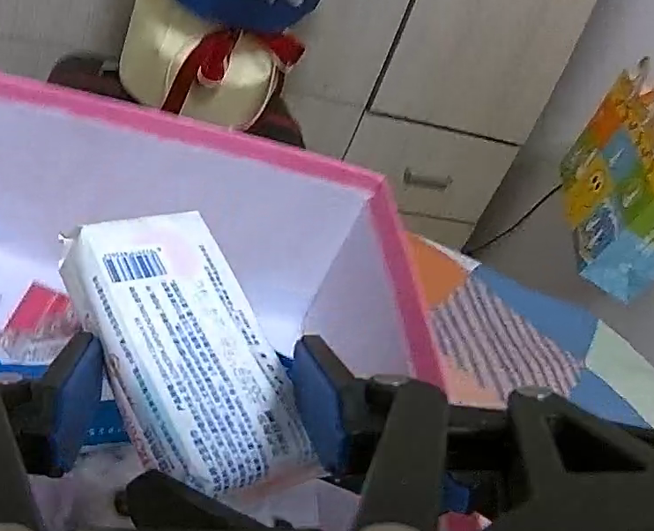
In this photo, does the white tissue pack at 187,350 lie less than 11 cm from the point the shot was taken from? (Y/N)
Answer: N.
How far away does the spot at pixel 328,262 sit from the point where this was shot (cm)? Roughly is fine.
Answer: ~34 cm.
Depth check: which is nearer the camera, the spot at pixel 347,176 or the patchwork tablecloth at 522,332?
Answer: The spot at pixel 347,176.
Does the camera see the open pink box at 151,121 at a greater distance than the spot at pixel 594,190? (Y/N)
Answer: N.
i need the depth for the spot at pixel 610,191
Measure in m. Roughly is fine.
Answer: ~0.83 m.
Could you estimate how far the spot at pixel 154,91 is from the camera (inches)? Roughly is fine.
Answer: ~28 in.
